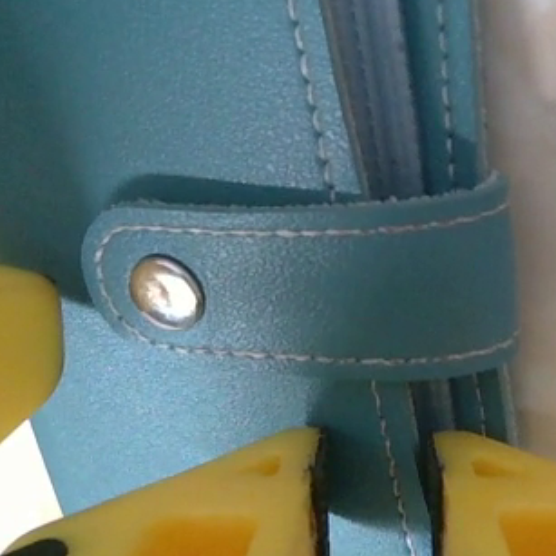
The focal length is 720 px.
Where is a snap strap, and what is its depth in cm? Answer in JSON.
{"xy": [373, 290], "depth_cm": 7.7}
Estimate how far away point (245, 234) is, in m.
0.078
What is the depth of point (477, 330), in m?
0.078
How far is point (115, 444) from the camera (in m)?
0.105
